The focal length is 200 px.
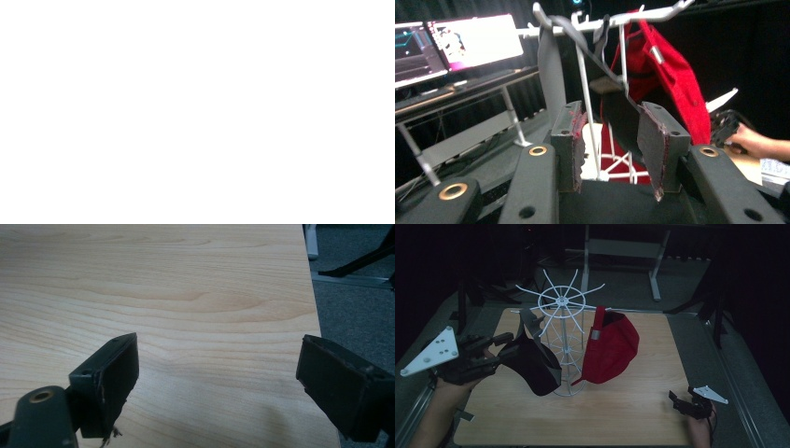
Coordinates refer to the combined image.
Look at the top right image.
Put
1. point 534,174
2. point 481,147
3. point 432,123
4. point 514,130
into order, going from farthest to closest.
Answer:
1. point 514,130
2. point 481,147
3. point 432,123
4. point 534,174

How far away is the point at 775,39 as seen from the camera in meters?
0.988

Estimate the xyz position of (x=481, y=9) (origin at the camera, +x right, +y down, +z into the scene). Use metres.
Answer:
(-1.092, -1.008, 1.978)

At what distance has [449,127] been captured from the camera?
72.04 inches

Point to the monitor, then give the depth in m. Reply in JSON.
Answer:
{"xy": [472, 42], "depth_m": 1.531}

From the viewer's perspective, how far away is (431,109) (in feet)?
3.117

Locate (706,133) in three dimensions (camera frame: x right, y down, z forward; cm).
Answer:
(15.3, 2.9, 26.7)

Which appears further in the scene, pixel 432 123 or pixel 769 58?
pixel 432 123

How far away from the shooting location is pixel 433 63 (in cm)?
137.4

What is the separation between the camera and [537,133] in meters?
2.227

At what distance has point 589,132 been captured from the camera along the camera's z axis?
823 millimetres

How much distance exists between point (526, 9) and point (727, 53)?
7.023 ft

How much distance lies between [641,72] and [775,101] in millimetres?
1189

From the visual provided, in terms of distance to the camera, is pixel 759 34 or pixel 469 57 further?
pixel 469 57

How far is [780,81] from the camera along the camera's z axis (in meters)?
1.046

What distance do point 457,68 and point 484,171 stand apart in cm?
86.9

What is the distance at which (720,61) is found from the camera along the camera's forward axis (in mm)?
1167

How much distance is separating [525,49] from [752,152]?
2.384m
